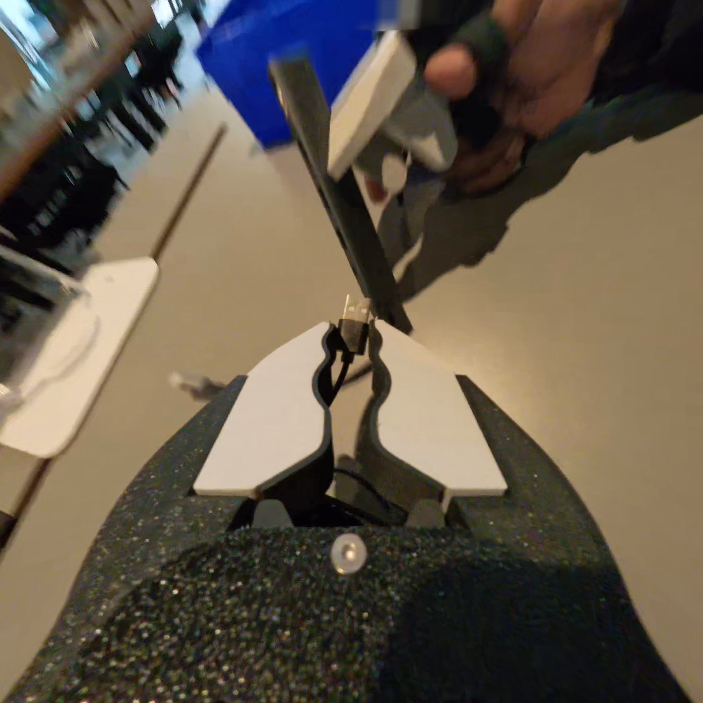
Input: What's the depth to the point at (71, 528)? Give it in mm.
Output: About 233 mm
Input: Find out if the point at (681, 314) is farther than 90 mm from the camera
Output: Yes
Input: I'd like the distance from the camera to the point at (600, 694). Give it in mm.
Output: About 38 mm
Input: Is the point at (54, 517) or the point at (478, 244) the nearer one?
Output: The point at (478, 244)
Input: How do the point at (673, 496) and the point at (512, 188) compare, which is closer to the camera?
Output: The point at (673, 496)
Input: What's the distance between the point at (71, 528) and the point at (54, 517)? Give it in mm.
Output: About 26 mm
